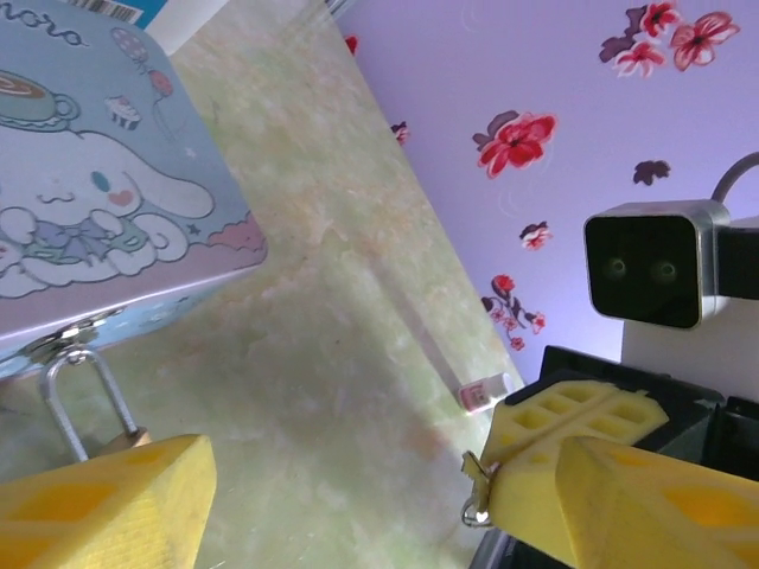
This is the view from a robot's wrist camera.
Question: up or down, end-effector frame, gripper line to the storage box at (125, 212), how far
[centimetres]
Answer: Go 1.4 cm up.

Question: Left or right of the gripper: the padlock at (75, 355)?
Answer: left

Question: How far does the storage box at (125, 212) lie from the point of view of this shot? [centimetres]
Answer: Around 16.7 cm.

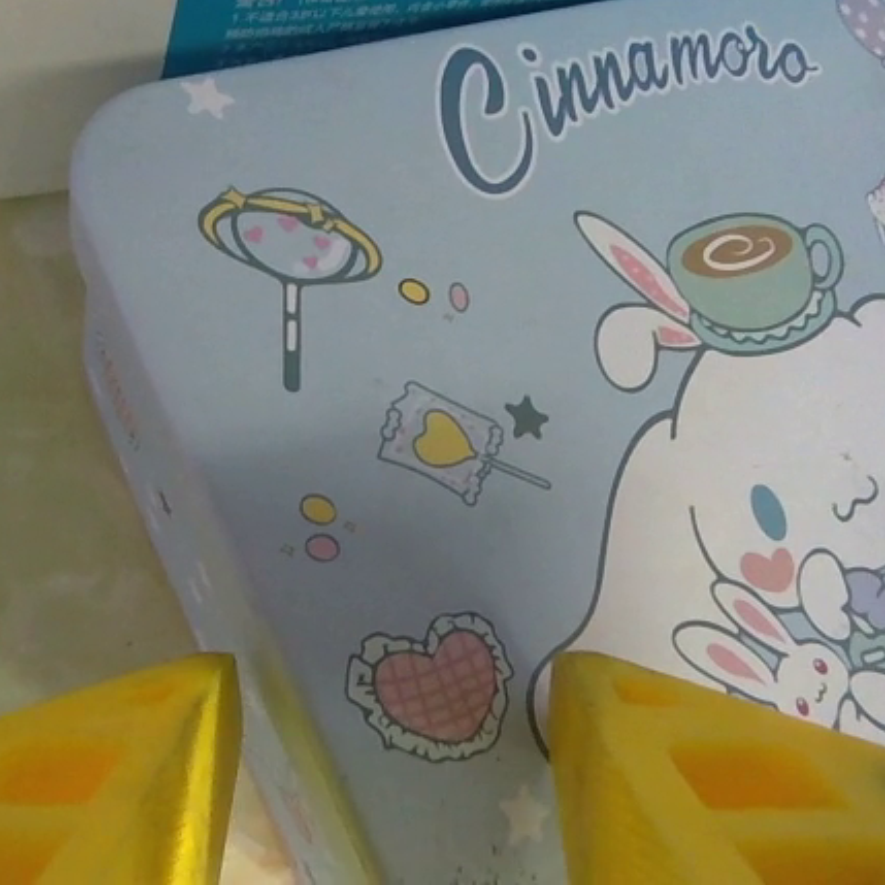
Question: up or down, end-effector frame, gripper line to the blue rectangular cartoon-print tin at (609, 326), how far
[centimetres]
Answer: Go 2.5 cm up.

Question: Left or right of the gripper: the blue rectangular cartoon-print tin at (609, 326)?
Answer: right

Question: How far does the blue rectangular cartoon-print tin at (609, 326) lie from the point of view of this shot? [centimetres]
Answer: Around 11.3 cm.

